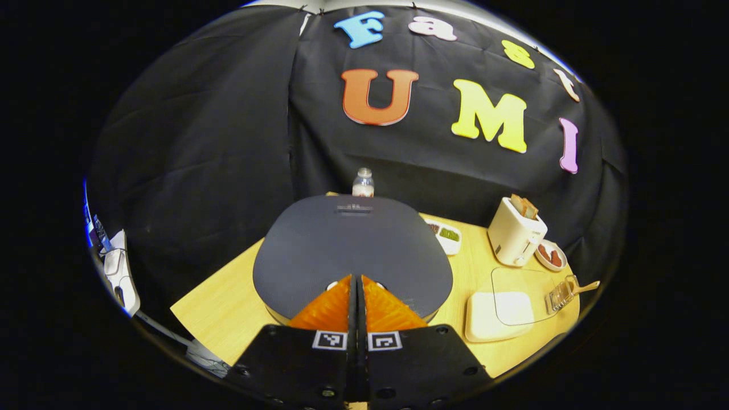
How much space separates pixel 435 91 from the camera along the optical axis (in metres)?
0.528

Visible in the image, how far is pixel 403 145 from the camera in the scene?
656 millimetres

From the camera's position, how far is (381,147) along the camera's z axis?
2.246ft

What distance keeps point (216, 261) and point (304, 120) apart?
2.782 ft

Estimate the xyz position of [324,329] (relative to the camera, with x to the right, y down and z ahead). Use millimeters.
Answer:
(-21, 76, 75)

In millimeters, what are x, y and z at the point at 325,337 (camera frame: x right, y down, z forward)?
(-18, 69, 61)

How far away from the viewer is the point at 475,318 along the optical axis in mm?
217

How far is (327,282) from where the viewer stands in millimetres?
147

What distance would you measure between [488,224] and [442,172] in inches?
13.13

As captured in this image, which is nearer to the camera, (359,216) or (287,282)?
(287,282)

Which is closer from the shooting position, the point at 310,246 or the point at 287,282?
the point at 287,282

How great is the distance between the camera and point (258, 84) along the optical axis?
1.646 feet

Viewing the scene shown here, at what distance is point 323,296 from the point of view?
114 mm

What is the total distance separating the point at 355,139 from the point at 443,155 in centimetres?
36.1

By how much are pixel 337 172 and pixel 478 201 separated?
614 millimetres

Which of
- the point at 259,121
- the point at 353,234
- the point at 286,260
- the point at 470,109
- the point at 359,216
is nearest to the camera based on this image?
the point at 286,260

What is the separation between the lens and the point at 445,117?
0.561 metres
